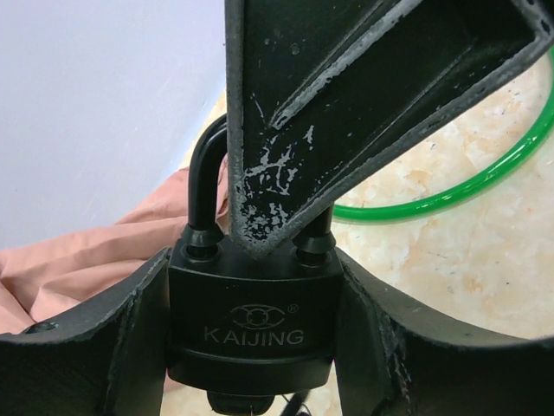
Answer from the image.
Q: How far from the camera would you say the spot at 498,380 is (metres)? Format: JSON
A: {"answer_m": 0.049}
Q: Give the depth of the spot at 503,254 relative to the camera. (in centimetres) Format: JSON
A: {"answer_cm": 27.8}
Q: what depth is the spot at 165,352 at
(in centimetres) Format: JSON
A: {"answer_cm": 11.4}
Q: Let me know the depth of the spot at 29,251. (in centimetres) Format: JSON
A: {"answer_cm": 36.7}
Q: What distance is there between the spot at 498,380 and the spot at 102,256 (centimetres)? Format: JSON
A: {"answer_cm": 39.2}
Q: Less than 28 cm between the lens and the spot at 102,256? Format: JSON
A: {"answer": false}
